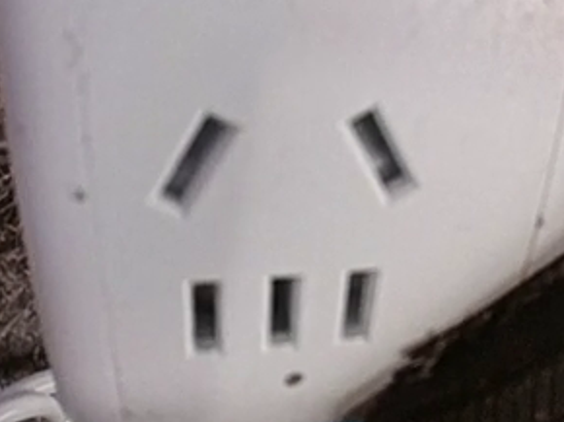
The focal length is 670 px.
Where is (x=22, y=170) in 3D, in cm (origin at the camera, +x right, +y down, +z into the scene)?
(-2.0, -0.3, 5.0)

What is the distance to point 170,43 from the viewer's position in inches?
1.74

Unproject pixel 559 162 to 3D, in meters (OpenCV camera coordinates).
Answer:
(0.023, -0.003, 0.052)

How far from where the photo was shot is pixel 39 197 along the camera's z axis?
5.1 cm

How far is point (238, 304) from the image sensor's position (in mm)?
57

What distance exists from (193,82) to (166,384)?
30 millimetres

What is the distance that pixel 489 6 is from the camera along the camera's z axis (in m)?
0.045

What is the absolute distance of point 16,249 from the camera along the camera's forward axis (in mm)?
195

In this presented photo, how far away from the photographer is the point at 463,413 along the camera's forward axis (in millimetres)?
57

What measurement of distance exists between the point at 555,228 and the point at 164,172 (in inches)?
1.33

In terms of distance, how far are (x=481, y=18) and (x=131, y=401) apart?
47 mm

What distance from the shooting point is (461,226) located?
54mm

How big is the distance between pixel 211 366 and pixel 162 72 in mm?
28

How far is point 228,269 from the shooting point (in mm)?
54

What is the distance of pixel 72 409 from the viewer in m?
0.064

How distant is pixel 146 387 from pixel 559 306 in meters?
0.038

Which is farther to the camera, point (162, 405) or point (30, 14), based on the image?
point (162, 405)

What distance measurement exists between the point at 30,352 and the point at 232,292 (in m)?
0.157

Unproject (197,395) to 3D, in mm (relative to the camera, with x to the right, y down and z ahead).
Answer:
(-8, 18, 62)
